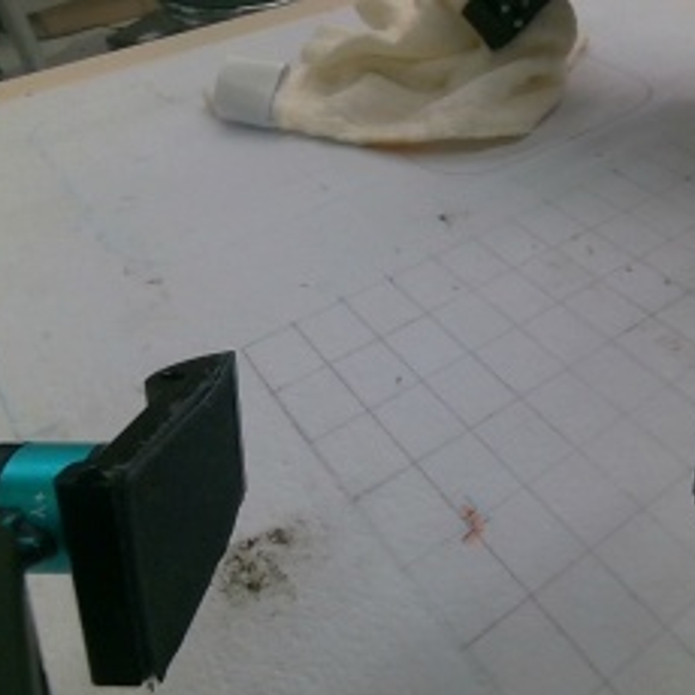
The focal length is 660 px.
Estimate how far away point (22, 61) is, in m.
1.53
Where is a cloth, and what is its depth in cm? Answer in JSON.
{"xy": [433, 77], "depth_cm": 31.6}
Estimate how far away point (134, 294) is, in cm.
24.0
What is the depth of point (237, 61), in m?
0.33
